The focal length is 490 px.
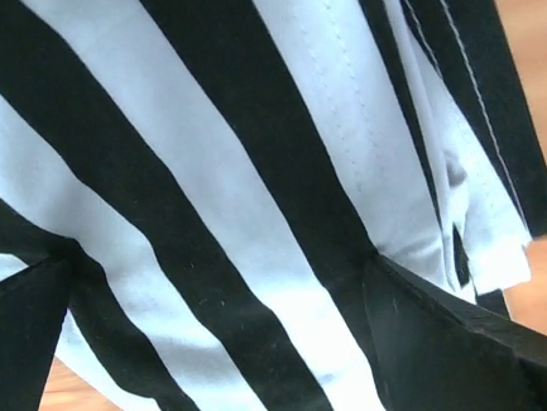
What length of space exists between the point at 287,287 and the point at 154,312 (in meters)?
0.040

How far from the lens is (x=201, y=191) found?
127 mm

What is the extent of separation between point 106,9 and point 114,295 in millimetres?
79

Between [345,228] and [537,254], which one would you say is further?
[537,254]

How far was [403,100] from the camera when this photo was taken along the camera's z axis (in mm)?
120

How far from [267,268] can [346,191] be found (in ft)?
0.103

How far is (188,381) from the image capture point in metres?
0.161

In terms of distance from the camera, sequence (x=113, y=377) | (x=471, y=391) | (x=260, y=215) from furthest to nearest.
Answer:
(x=113, y=377)
(x=260, y=215)
(x=471, y=391)

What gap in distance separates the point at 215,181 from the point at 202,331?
0.169ft

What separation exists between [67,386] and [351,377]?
0.350ft

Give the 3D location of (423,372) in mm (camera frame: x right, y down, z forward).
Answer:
(32, 36, 107)

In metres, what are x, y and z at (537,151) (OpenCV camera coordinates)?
(0.072, -0.015, 0.139)

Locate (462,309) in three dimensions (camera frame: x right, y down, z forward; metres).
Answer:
(0.039, 0.021, 0.103)

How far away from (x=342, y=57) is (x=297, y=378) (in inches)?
4.16

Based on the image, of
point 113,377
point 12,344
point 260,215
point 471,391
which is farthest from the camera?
point 113,377

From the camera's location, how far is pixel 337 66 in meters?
0.113

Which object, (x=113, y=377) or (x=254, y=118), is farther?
(x=113, y=377)

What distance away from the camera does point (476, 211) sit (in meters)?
0.140

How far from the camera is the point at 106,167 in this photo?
121 mm

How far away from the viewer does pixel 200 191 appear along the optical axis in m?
0.127

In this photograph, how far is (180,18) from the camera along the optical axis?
10.4 centimetres

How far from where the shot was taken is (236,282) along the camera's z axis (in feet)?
0.464
